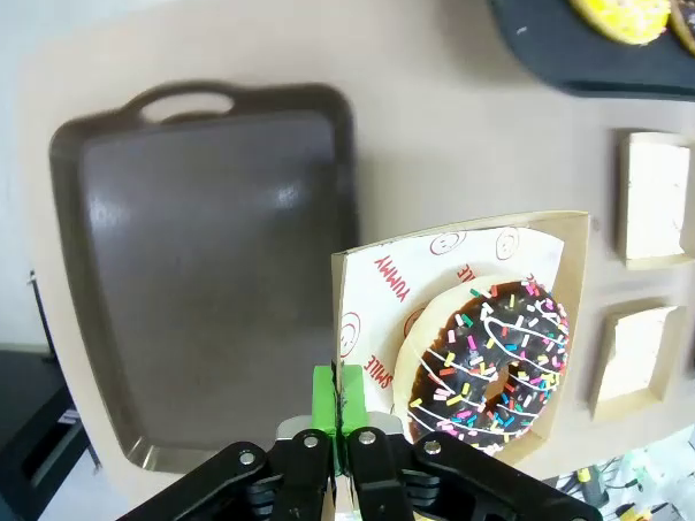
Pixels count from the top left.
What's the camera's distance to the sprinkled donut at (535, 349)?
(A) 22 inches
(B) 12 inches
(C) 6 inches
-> C
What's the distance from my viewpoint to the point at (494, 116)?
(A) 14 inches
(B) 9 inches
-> A
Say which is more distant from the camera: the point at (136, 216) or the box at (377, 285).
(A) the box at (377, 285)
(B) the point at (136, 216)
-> B
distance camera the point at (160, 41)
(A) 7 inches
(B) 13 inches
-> B
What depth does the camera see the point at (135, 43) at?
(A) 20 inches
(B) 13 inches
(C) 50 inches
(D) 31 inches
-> B
